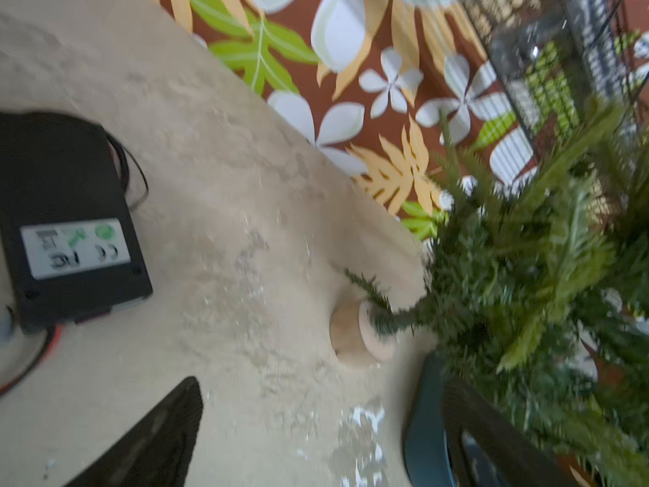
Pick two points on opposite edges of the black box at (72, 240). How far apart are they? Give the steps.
True size ≈ 14.5 cm
Edges: (43, 111), (90, 319)
Apparent size = √((90 - 43)² + (319 - 111)²) = 213 px
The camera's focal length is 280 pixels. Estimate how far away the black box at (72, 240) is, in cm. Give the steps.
Depth = focal length × true size / apparent size = 280 × 14.5 / 213 = 19.1 cm
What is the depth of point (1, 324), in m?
0.156
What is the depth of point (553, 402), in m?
0.165
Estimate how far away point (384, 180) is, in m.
0.587
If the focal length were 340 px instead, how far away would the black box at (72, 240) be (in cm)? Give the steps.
Depth = focal length × true size / apparent size = 340 × 14.5 / 213 = 23.1 cm
